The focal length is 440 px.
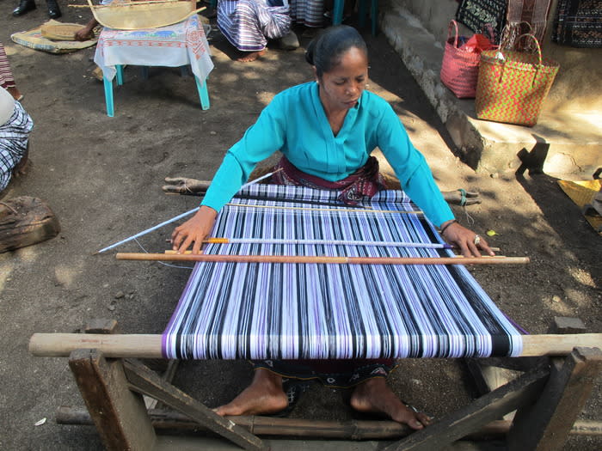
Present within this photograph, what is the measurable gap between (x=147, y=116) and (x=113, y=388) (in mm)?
3974

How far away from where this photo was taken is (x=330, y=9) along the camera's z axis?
7594mm

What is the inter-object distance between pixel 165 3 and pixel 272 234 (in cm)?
387

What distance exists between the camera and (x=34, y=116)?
15.3ft

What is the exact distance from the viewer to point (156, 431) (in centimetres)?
169

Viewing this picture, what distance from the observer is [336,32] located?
1698mm

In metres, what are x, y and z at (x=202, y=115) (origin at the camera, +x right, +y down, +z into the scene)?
(-1.07, -1.20, 4.76)

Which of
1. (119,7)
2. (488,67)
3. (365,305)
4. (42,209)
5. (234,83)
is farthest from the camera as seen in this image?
(234,83)

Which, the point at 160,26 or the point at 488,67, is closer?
the point at 488,67

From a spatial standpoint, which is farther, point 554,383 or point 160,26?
point 160,26

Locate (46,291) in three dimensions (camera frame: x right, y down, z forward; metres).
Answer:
(-1.50, 0.39, 2.58)

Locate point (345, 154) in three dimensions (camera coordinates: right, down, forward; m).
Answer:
(0.22, -0.35, 2.13)

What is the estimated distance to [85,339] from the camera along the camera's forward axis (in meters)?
1.28

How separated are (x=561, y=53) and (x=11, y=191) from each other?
15.3 feet

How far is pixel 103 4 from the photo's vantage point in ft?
15.7

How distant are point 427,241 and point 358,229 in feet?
1.02

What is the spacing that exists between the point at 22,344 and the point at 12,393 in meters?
0.30

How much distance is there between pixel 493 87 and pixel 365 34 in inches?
155

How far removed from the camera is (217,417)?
4.89ft

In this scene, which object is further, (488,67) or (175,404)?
(488,67)

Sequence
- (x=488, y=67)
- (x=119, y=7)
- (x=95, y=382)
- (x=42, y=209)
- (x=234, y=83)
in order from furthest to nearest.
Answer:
(x=234, y=83) > (x=119, y=7) > (x=488, y=67) > (x=42, y=209) > (x=95, y=382)

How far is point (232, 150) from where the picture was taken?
1926 mm

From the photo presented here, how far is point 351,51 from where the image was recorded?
5.42 feet
